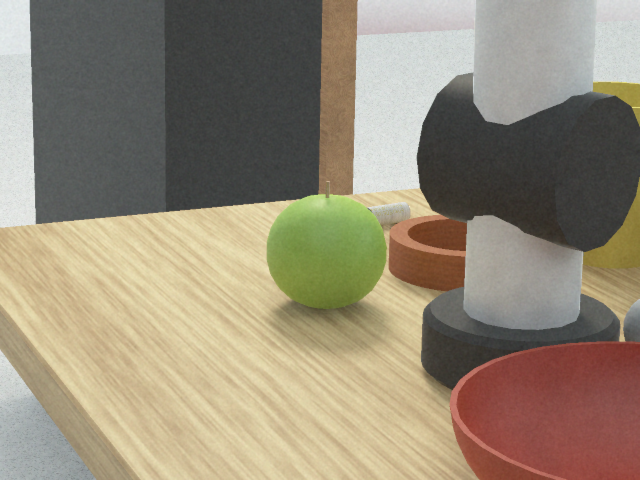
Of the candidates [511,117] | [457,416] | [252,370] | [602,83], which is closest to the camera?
[457,416]

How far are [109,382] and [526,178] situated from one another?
24.9 centimetres

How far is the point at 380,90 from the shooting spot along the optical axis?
5000 millimetres

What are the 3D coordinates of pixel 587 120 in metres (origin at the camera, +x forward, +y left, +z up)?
(0.873, -0.136, 0.061)

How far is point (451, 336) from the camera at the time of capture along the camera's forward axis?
91.3 centimetres

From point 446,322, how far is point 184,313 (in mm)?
188

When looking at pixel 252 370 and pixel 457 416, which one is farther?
pixel 252 370

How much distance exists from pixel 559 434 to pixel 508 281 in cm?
11.1

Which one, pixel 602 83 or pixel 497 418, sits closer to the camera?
pixel 497 418

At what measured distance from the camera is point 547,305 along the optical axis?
913mm

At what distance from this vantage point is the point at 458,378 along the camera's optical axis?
2.999 feet

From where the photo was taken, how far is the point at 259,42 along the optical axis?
2001mm

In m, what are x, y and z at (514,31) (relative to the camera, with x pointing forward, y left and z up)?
(0.871, -0.098, 0.105)

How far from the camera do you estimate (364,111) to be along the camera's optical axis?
15.476 feet

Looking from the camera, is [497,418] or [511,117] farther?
[511,117]

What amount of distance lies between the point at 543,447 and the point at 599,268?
344mm

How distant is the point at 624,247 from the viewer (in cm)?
113.7

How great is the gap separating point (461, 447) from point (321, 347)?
0.819ft

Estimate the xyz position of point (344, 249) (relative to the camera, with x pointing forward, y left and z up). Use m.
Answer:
(1.015, -0.014, -0.006)

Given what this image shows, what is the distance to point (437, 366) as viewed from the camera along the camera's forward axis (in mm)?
926

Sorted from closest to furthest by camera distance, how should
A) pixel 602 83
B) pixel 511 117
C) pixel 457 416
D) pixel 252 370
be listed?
pixel 457 416 < pixel 511 117 < pixel 252 370 < pixel 602 83

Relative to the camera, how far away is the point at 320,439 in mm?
856

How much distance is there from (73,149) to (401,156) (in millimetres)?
1940
